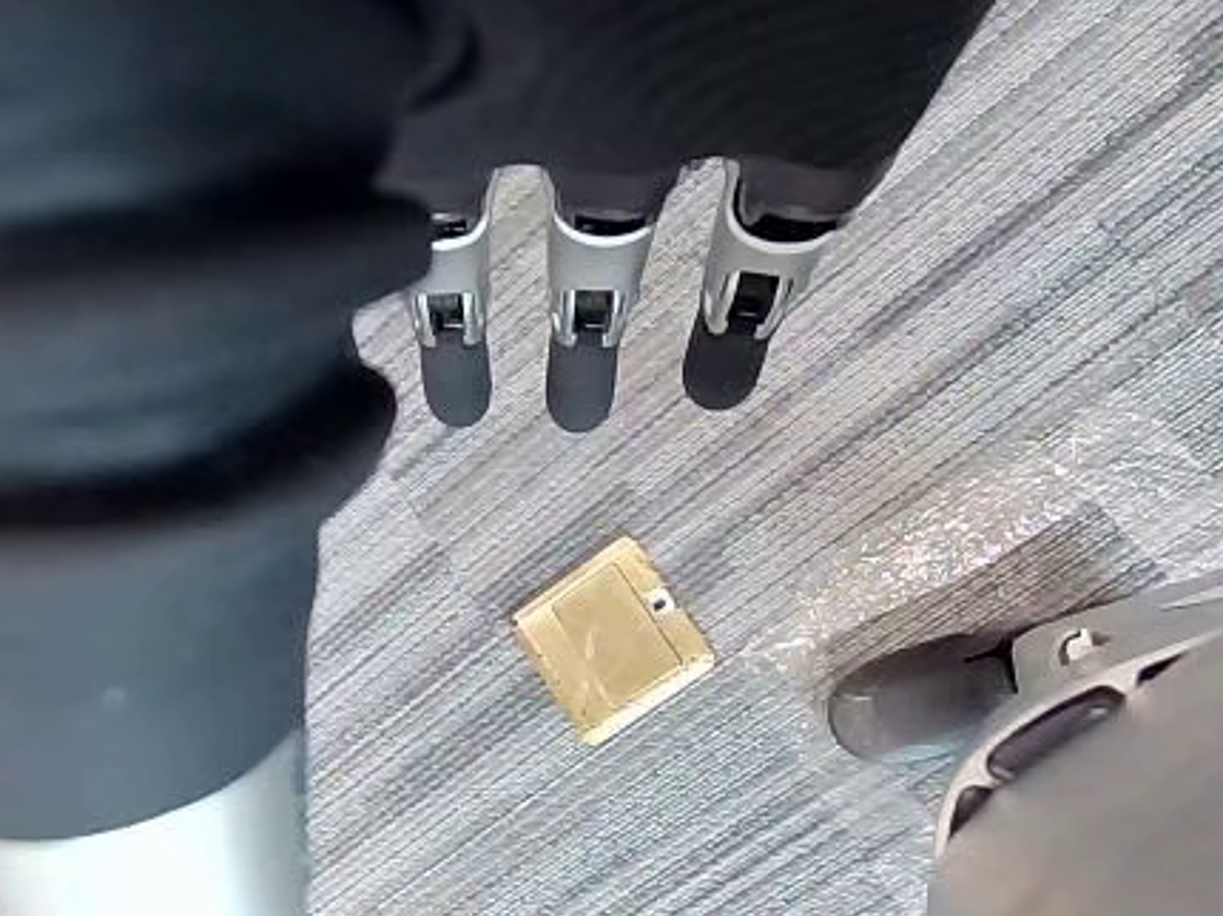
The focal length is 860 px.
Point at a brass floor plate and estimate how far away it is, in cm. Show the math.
Pixel: (610, 641)
Edge pixels: (567, 575), (655, 708)
Apparent size = sqrt((655 - 567)**2 + (708 - 575)**2) = 159 px
Physical size ~ 11.2 cm
Depth = focal length * physical size / apparent size = 860 * 11.2 / 159 = 60.6 cm
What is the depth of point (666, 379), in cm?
61.9
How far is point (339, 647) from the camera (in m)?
0.679
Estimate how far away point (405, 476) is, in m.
0.672
